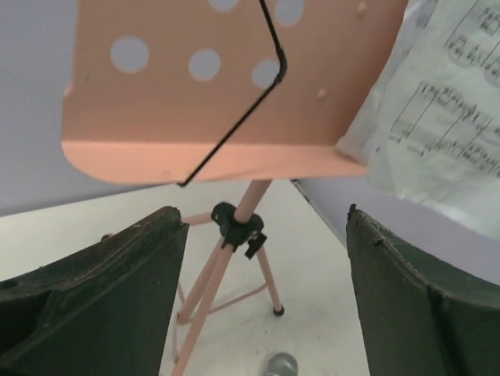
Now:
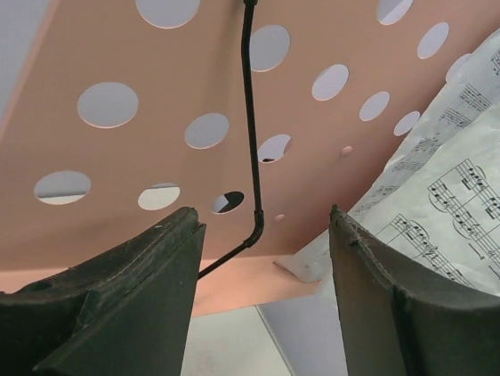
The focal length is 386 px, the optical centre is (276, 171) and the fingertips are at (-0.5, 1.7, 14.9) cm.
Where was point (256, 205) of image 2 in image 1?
[280, 60]
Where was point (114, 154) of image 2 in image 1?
[158, 19]
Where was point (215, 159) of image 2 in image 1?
[239, 21]
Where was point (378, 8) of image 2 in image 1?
out of view
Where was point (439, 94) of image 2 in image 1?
out of view
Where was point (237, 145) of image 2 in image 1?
[255, 6]
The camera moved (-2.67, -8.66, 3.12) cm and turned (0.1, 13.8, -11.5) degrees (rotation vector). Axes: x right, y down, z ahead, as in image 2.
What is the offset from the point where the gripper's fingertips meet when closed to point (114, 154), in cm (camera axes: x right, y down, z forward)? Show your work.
In image 1: (158, 19)
Lens distortion: small
Without the rotation = (158, 19) rotated by (-0.1, -13.8, 11.5) degrees = (85, -28)
Parallax in y = -28 − 154 = -182 px
Pixels from centre = -28 − 171 = -199 px
Depth = (focal length × move down − pixels from centre × move ahead) ÷ parallax = (386 × (-8.66) − (-199) × 3.12) ÷ (-182) = (-3342.76 − (-620.88)) ÷ (-182) = -2721.88 ÷ (-182) = 15.0 cm
Right of the camera = (x − centre x) × depth ÷ focal length = (114 − 276) × 15.0 ÷ 386 = -6.3 cm
Down from the camera = (y − centre y) × depth ÷ focal length = (154 − 171) × 15.0 ÷ 386 = -0.7 cm
From the fingertips = (right, down, depth) − fingertips = (-6.3, -0.7, 15.0) − (-0.5, 1.7, 14.9) = (-5.8, -2.4, 0.1) cm
Would the fingertips close on that exact spot? no
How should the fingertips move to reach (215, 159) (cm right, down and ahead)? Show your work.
In image 1: (239, 21)
Lens distortion: small
Without the rotation = (239, 21) rotated by (-0.1, -13.8, 11.5) degrees = (175, 1)
Parallax in y = 1 − 159 = -158 px
Pixels from centre = 1 − 171 = -170 px
Depth = (focal length × move down − pixels from centre × move ahead) ÷ parallax = (386 × (-8.66) − (-170) × 3.12) ÷ (-158) = (-3342.76 − (-530.4)) ÷ (-158) = -2812.36 ÷ (-158) = 17.8 cm
Right of the camera = (x − centre x) × depth ÷ focal length = (215 − 276) × 17.8 ÷ 386 = -2.8 cm
Down from the camera = (y − centre y) × depth ÷ focal length = (159 − 171) × 17.8 ÷ 386 = -0.6 cm
From the fingertips = (right, down, depth) − fingertips = (-2.8, -0.6, 17.8) − (-0.5, 1.7, 14.9) = (-2.3, -2.3, 2.9) cm
Would the fingertips close on that exact spot? no
